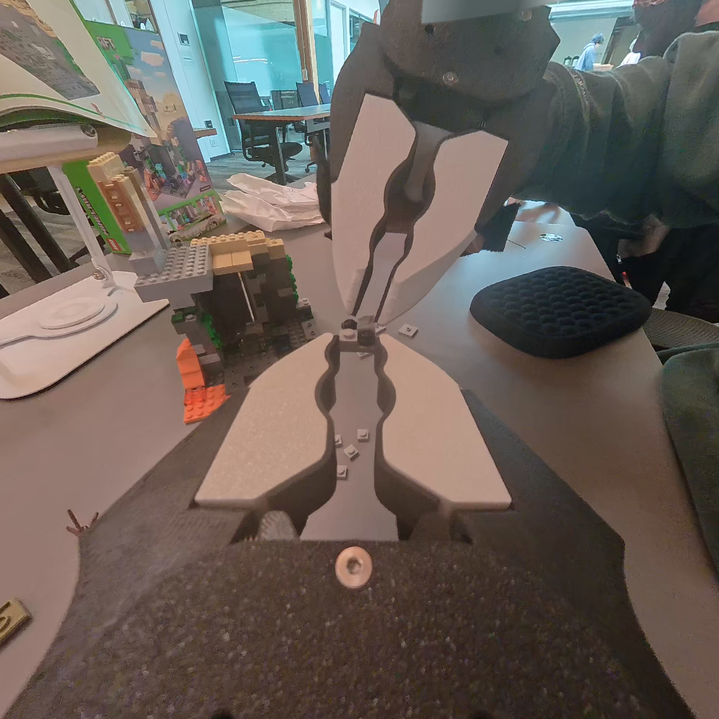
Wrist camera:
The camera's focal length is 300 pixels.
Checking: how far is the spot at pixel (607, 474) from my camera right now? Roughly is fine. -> 0.20 metres
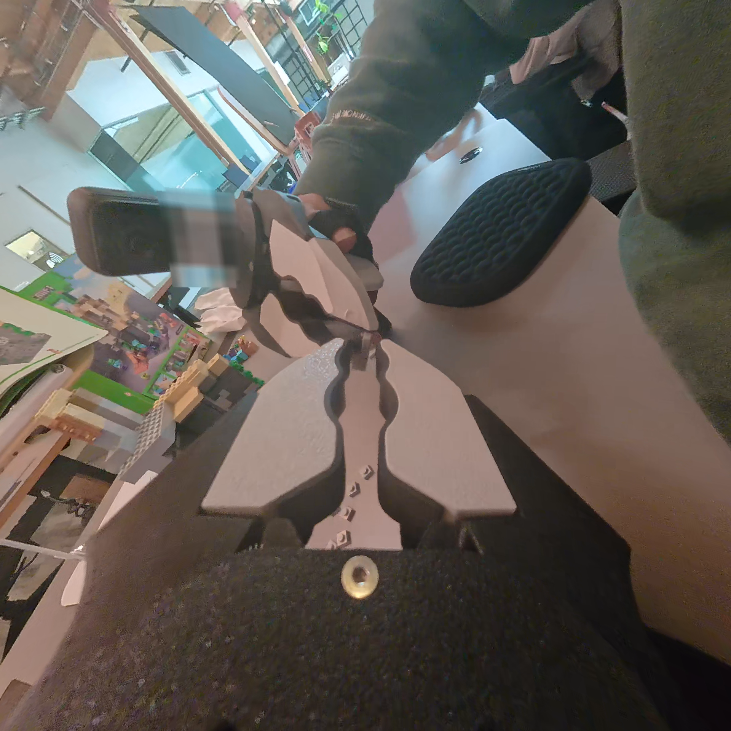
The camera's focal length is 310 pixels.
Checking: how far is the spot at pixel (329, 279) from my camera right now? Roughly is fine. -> 0.15 metres
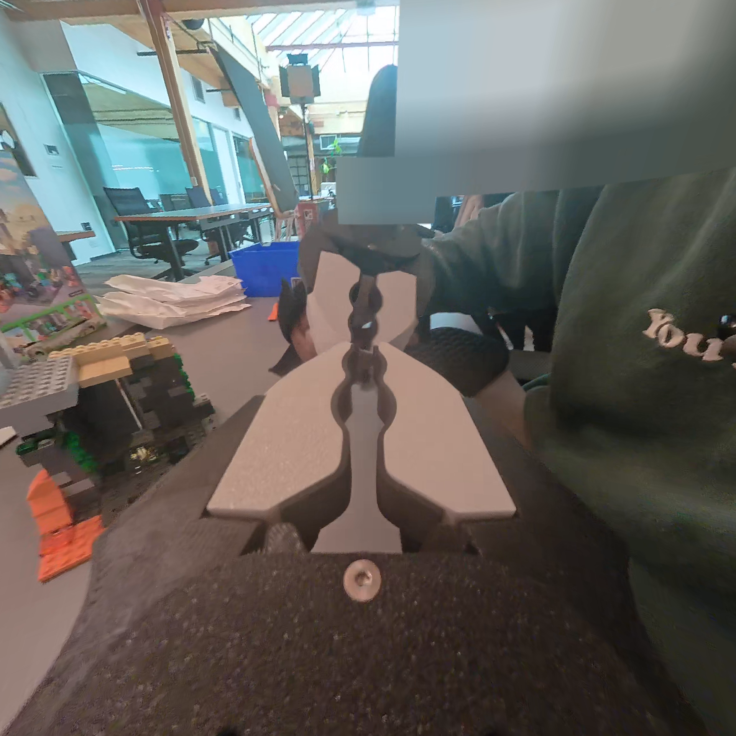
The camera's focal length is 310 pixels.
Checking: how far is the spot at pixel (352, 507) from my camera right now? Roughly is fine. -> 0.23 metres
